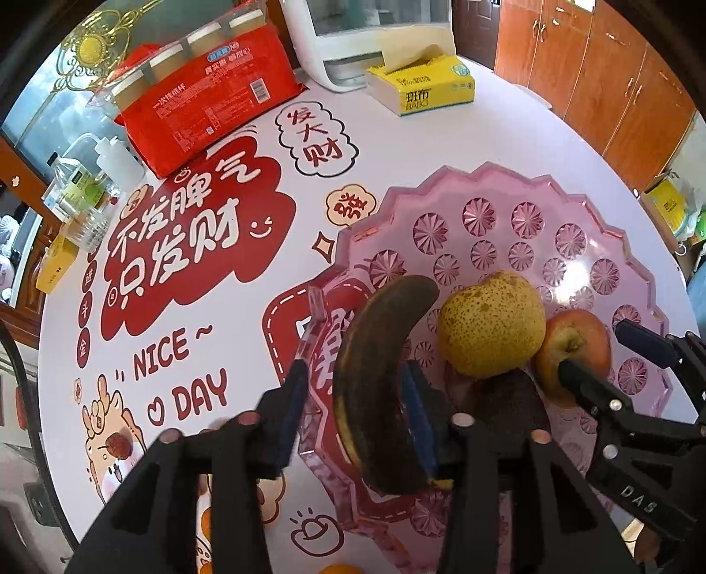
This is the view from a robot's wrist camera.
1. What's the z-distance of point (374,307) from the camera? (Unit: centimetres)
14.2
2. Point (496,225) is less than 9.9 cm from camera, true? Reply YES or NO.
NO
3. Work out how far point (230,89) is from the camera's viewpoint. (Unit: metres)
0.286
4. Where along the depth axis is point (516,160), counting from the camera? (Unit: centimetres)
25.0
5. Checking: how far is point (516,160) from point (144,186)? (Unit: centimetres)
58.6
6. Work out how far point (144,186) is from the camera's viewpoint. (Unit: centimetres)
35.5
